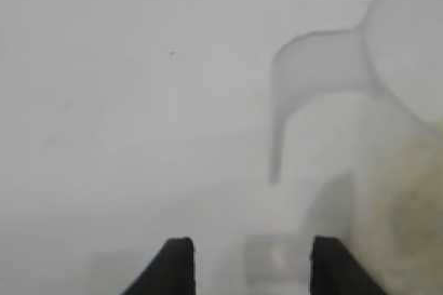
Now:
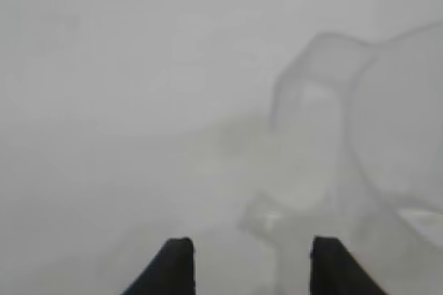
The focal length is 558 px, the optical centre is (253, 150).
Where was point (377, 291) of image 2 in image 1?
on the gripper
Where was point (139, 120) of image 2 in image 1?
[133, 261]
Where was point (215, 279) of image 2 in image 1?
out of view
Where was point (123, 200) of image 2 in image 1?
out of view
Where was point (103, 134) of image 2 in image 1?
[82, 278]
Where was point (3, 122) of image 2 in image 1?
out of view
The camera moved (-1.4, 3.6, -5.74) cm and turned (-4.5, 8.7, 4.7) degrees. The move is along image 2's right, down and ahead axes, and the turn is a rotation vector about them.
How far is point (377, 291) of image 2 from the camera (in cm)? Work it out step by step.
Same point in image 1: it moves with the camera, so can't triangulate
Depth by eye ≈ 9.7 cm
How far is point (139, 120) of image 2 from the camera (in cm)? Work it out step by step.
Same point in image 1: (133, 261)
Lens distortion: small
With the camera's turn undone = (133, 261) rotated by (4.5, -8.7, -4.7) degrees = (51, 233)
Parallax in y = 233 - 120 = 113 px
Pixels from centre = 233 - 150 = 83 px
Depth = (focal length * move down - pixels from centre * move ahead) / parallax = (558 * 3.6 - 83 * (-5.74)) / 113 = (2008.8 - (-476.42)) / 113 = 2485.22 / 113 = 22.0 cm
